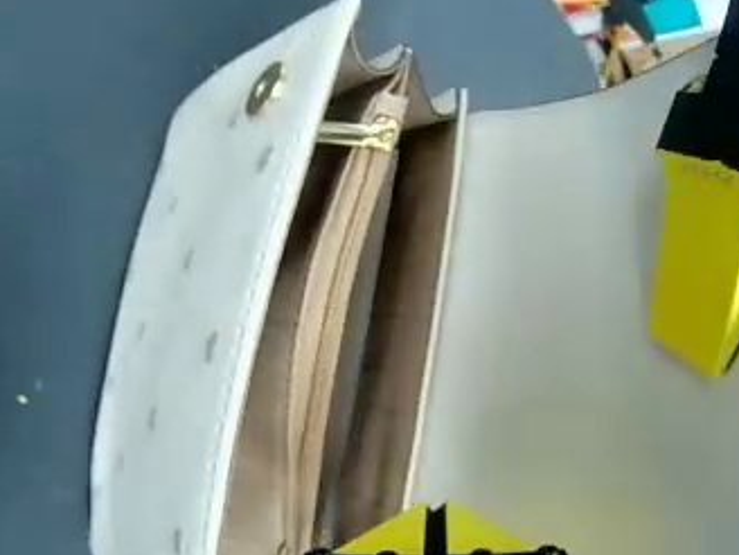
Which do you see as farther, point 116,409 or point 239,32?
point 239,32

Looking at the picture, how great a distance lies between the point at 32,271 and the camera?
173 mm

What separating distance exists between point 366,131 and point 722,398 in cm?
10.5

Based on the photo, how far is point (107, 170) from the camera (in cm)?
20.0

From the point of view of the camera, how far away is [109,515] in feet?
0.494

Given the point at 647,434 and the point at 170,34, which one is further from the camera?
the point at 170,34

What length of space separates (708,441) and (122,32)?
0.940 feet

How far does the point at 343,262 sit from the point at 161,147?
0.499 feet

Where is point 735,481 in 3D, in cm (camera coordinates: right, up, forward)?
(7.2, -4.0, 6.8)

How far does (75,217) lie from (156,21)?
0.114 meters

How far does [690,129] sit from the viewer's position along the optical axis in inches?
2.76

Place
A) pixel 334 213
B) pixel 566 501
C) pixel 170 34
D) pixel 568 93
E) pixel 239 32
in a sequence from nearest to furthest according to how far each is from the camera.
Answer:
pixel 566 501, pixel 334 213, pixel 170 34, pixel 239 32, pixel 568 93

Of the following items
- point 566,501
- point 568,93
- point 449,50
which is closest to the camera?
point 566,501

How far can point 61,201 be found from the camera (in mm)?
184

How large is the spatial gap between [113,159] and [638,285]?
0.221 m

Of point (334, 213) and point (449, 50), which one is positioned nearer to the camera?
point (334, 213)

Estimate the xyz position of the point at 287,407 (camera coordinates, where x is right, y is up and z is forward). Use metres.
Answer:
(-0.022, -0.033, 0.118)

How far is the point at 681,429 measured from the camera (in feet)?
0.268

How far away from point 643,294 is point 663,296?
0.011 m

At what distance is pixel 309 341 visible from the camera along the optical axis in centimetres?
12.0

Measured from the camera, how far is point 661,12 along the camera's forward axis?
3.350ft

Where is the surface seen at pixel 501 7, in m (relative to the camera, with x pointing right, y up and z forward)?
(0.135, 0.306, 0.460)

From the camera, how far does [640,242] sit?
0.325 feet
